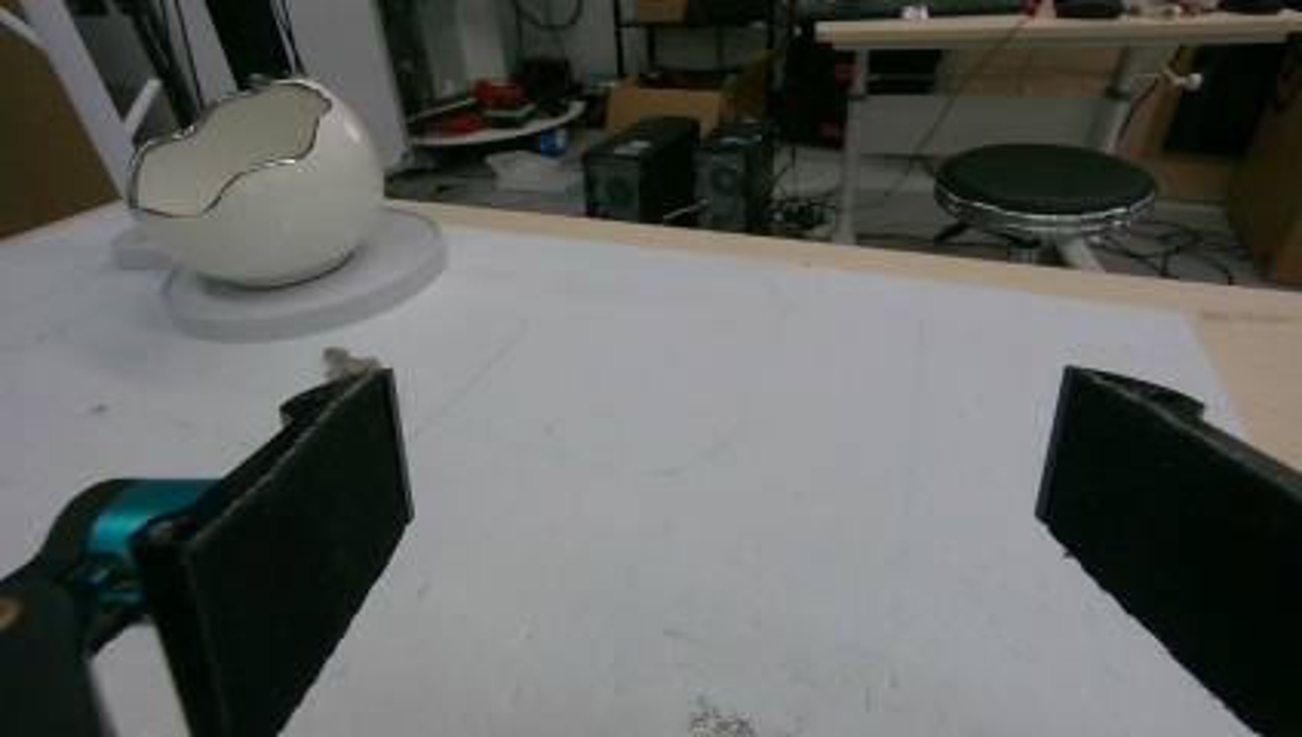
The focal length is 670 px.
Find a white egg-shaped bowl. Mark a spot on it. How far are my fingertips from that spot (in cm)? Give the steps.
Where the fingertips would meet: pixel (703, 406), depth ≈ 11.2 cm
White egg-shaped bowl: pixel (256, 191), depth ≈ 34.0 cm
Ahead = object depth - fingertip depth = 34.0 - 11.2 = 22.8 cm
Right of the fingertips ≈ -21.1 cm
Down from the fingertips ≈ -9.7 cm
Distance = √(ahead² + right² + down²) = √(22.8² + (-21.1)² + (-9.7)²) = 32.5 cm
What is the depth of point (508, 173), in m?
2.713
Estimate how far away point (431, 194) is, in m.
2.572
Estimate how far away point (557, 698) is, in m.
0.189
